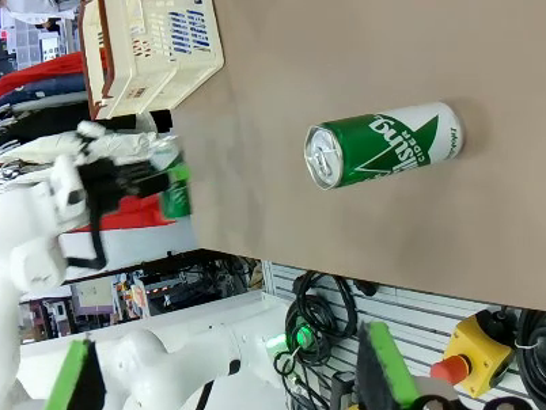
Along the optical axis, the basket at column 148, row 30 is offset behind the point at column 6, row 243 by 4 inches.
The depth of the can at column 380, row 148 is 14 inches.
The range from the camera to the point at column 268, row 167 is 30 inches.
